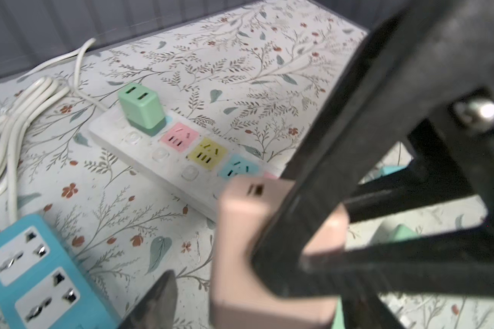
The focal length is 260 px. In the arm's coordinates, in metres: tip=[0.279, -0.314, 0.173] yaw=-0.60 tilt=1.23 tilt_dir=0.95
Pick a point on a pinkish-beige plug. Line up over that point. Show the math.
Pinkish-beige plug: at (249, 312)
Spot straight below the gripper: (256, 285)
Error right in the picture ≈ -0.003 m
Error up in the picture ≈ -0.009 m
Picture right, in the arm's axes = (cos(yaw), sin(yaw)) = (cos(-0.60), sin(-0.60)) = (0.825, -0.565)
Picture up, in the arm's axes = (-sin(yaw), cos(yaw)) = (0.565, 0.825)
Move = error right × picture right + error up × picture up = -0.003 × (0.825, -0.565) + (-0.009) × (0.565, 0.825) = (-0.008, -0.006) m
Goal = tip + move = (0.279, -0.314) + (-0.008, -0.006) = (0.271, -0.320) m
Length of the move = √((-0.008)² + (-0.006)²) = 0.010 m
Lined up before the move (within 0.02 m)? 0.010 < 0.02, so yes
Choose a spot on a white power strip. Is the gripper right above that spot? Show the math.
White power strip: at (188, 158)
Spot straight below the gripper: (256, 285)
Error right in the picture ≈ -0.067 m
Error up in the picture ≈ 0.154 m
Picture right, in the arm's axes = (cos(yaw), sin(yaw)) = (cos(-0.60), sin(-0.60)) = (0.825, -0.565)
Picture up, in the arm's axes = (-sin(yaw), cos(yaw)) = (0.565, 0.825)
Move = error right × picture right + error up × picture up = -0.067 × (0.825, -0.565) + 0.154 × (0.565, 0.825) = (0.032, 0.165) m
Goal = tip + move = (0.279, -0.314) + (0.032, 0.165) = (0.311, -0.149) m
Length of the move = √(0.032² + 0.165²) = 0.168 m
Lined up (within 0.02 m)? 0.168 ≥ 0.02, so no
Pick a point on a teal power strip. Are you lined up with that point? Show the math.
Teal power strip: at (61, 317)
Spot straight below the gripper: (256, 285)
Error right in the picture ≈ -0.136 m
Error up in the picture ≈ 0.015 m, after correcting for the viewing angle (in raw pixels, the point is below the landing spot)
Picture right, in the arm's axes = (cos(yaw), sin(yaw)) = (cos(-0.60), sin(-0.60)) = (0.825, -0.565)
Picture up, in the arm's axes = (-sin(yaw), cos(yaw)) = (0.565, 0.825)
Move = error right × picture right + error up × picture up = -0.136 × (0.825, -0.565) + 0.015 × (0.565, 0.825) = (-0.104, 0.089) m
Goal = tip + move = (0.279, -0.314) + (-0.104, 0.089) = (0.175, -0.225) m
Length of the move = √((-0.104)² + 0.089²) = 0.137 m
Lined up (within 0.02 m)? 0.137 ≥ 0.02, so no
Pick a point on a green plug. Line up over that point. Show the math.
Green plug: at (140, 104)
Spot straight below the gripper: (256, 285)
Error right in the picture ≈ -0.115 m
Error up in the picture ≈ 0.181 m
Picture right, in the arm's axes = (cos(yaw), sin(yaw)) = (cos(-0.60), sin(-0.60)) = (0.825, -0.565)
Picture up, in the arm's axes = (-sin(yaw), cos(yaw)) = (0.565, 0.825)
Move = error right × picture right + error up × picture up = -0.115 × (0.825, -0.565) + 0.181 × (0.565, 0.825) = (0.007, 0.214) m
Goal = tip + move = (0.279, -0.314) + (0.007, 0.214) = (0.286, -0.100) m
Length of the move = √(0.007² + 0.214²) = 0.214 m
Lined up before the move (within 0.02 m)? 0.214 ≥ 0.02, so no
